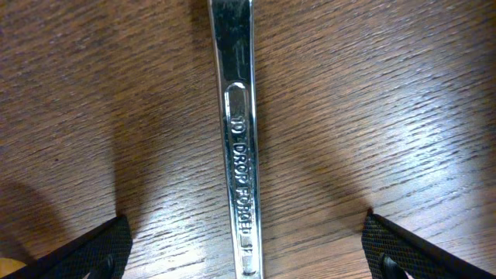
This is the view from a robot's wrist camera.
- Specify the displacement of the fingertips to the slim steel wrench at (235, 98), resolved along the gripper's left-right, up-down and forward-back axes. Answer in inches.
- 0.1in left; 2.0in up; 0.1in back.
